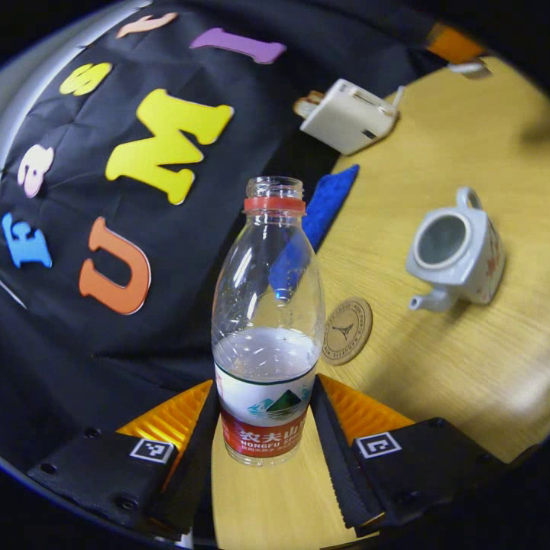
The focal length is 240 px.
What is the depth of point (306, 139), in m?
0.557
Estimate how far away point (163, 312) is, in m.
0.684
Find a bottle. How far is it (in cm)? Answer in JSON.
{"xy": [268, 321], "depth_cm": 10.1}
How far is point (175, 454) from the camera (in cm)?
6.1
